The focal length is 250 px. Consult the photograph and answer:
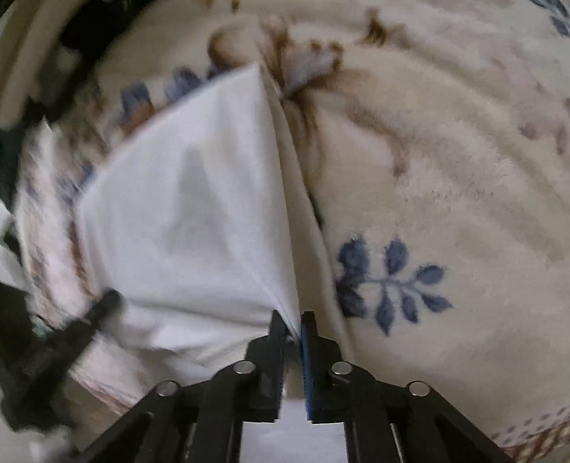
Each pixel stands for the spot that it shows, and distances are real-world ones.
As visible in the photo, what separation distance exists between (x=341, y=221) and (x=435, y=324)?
66 mm

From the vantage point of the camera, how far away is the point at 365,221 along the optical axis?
0.339 feet

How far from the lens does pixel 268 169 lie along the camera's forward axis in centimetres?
10.8

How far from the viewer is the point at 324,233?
0.367 feet

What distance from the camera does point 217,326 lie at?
13.1 cm

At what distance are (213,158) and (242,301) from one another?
0.075m

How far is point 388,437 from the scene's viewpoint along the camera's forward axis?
0.134ft

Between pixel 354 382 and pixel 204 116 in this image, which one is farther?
pixel 204 116

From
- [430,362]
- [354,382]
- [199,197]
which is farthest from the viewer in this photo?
[199,197]

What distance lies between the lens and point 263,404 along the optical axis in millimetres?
61

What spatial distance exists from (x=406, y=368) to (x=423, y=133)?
11.1cm

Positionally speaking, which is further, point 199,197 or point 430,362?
point 199,197

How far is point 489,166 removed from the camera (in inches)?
3.15

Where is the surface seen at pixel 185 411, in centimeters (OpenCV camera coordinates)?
(-3.3, 5.5, 5.9)

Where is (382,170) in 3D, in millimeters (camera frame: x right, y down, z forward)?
(41, -26, 98)

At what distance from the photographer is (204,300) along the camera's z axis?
13.3 cm

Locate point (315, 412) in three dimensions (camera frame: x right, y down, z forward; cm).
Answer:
(0.8, 5.4, 6.0)

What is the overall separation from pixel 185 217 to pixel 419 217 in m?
0.119

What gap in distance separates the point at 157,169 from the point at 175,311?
9.0 centimetres

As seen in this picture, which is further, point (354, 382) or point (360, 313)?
point (360, 313)

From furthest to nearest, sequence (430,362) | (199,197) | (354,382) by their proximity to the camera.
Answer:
(199,197) > (430,362) > (354,382)

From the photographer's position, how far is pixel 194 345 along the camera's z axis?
13.5 centimetres

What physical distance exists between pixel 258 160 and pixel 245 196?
17 mm
